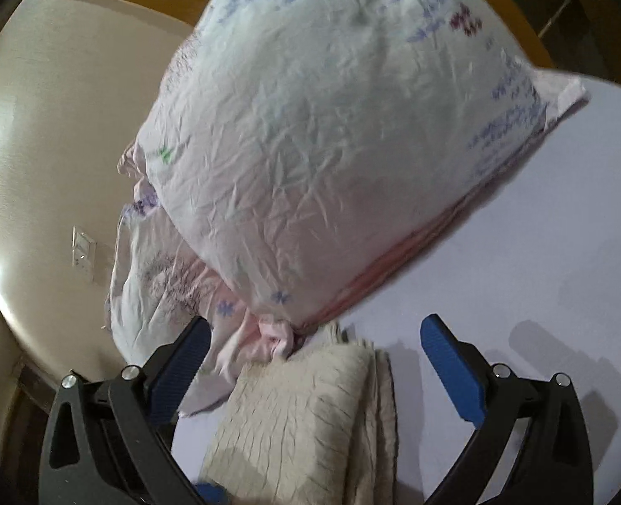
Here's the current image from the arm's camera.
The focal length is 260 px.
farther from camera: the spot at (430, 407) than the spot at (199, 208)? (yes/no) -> no
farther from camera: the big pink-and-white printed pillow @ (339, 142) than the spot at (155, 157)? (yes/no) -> no
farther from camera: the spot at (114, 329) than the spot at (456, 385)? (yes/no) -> yes
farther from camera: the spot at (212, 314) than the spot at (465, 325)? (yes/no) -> yes
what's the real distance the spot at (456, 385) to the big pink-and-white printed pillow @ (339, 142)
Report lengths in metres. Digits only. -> 0.164
